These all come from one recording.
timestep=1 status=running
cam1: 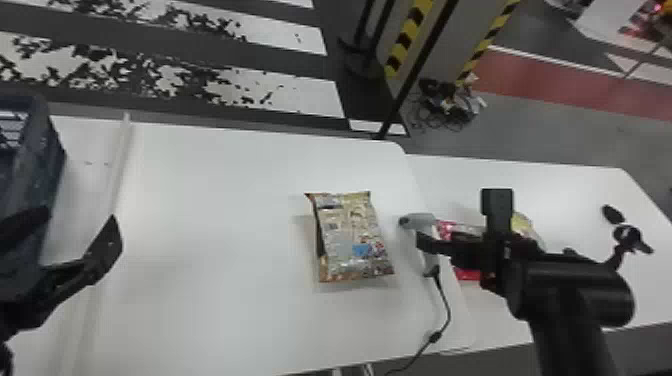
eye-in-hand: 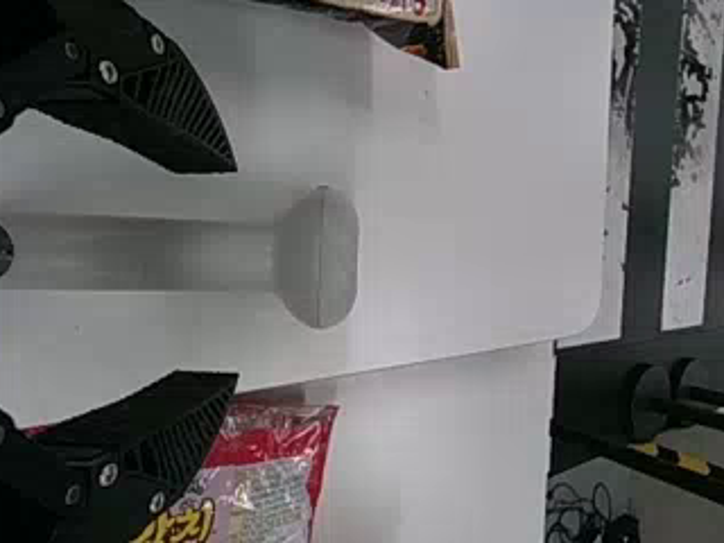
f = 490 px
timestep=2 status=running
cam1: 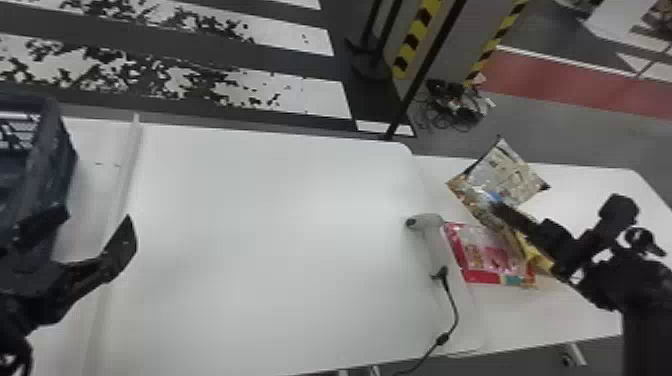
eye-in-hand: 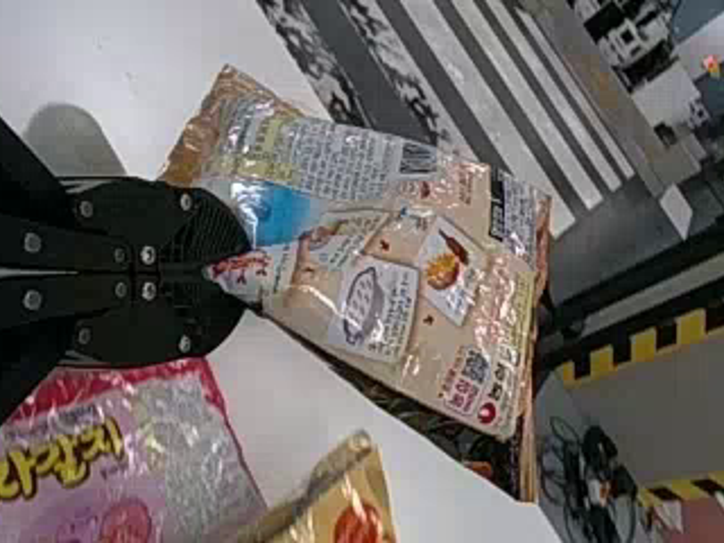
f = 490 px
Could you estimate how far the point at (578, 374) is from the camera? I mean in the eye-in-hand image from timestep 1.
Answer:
roughly 169.7 cm
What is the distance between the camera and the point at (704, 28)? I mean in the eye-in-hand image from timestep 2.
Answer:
roughly 1083.0 cm
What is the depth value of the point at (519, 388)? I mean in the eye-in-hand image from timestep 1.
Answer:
roughly 45.8 cm
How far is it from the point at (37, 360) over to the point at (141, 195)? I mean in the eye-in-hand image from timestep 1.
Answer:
roughly 8.4 cm
